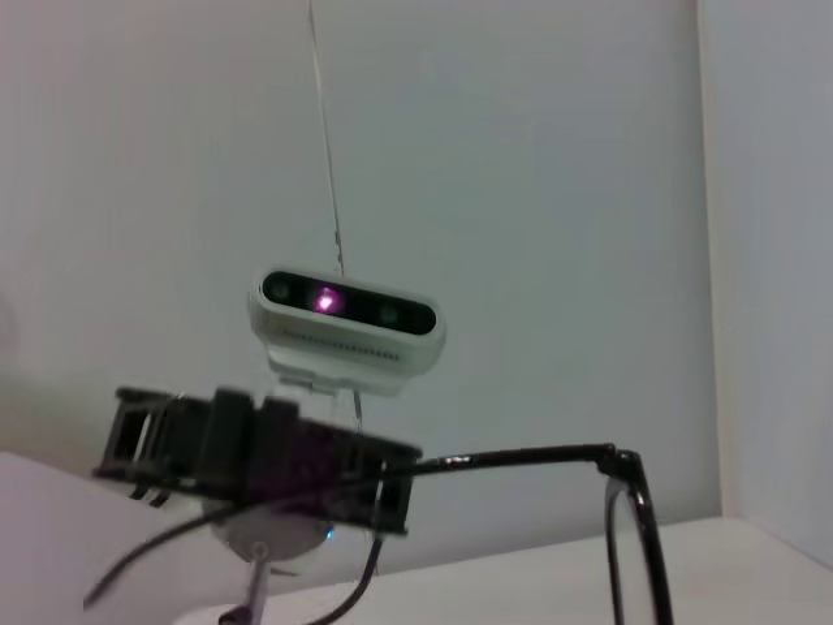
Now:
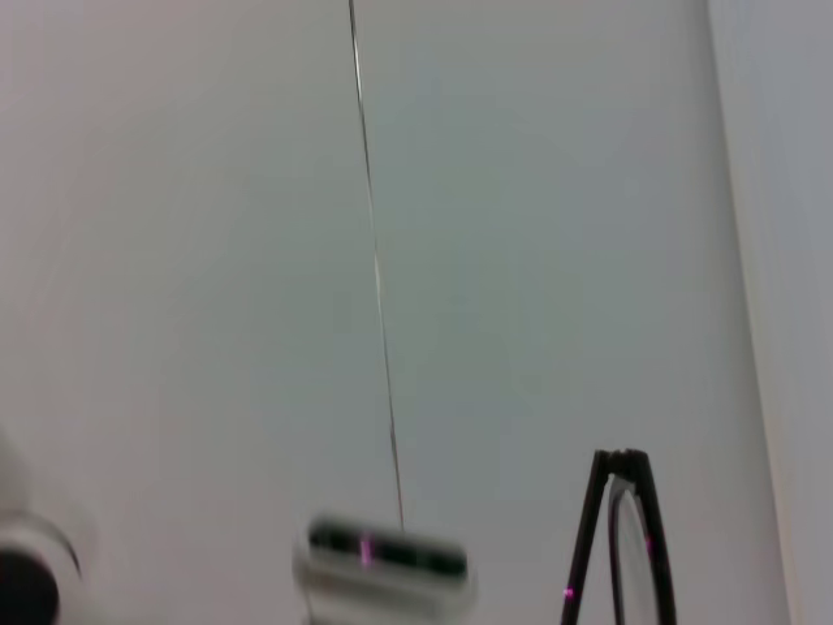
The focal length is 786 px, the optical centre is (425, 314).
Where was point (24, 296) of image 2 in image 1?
out of view
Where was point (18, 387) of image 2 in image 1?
out of view
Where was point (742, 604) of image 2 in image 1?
[669, 390]
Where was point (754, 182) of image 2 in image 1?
out of view
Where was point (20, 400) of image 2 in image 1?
out of view
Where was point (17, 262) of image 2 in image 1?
out of view
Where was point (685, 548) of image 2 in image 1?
[619, 341]
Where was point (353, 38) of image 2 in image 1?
out of view
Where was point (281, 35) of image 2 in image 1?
out of view
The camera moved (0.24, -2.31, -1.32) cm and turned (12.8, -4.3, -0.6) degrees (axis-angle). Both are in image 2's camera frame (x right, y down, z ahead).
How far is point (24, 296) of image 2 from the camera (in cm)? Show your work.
In image 1: out of view, so can't triangulate
Depth by eye ~ 72.3 cm
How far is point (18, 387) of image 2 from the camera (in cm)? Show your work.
In image 1: out of view, so can't triangulate
Depth by eye ~ 71.8 cm
